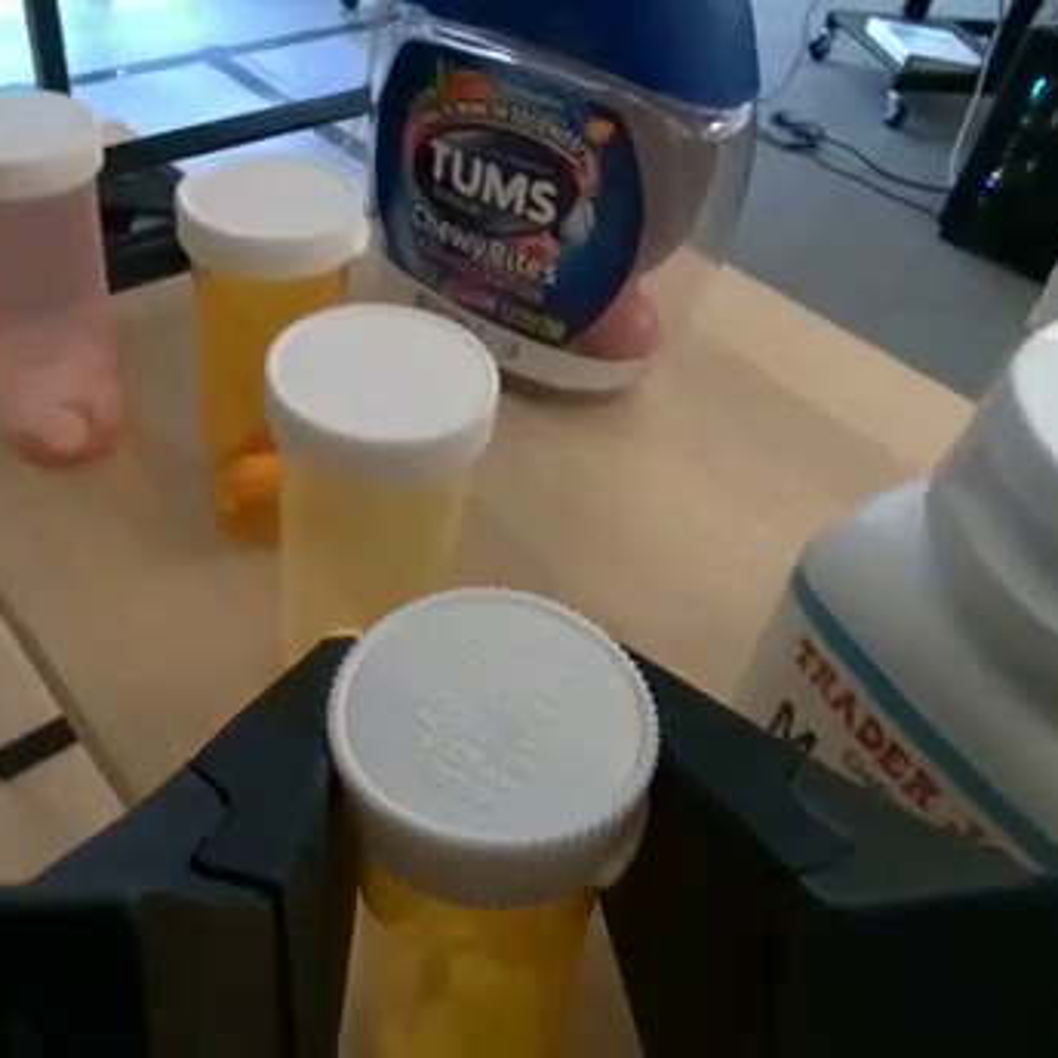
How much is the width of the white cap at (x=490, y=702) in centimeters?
2.6 cm.
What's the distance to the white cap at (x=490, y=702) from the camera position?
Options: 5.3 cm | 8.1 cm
8.1 cm
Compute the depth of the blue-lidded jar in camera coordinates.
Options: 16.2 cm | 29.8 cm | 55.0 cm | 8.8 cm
16.2 cm
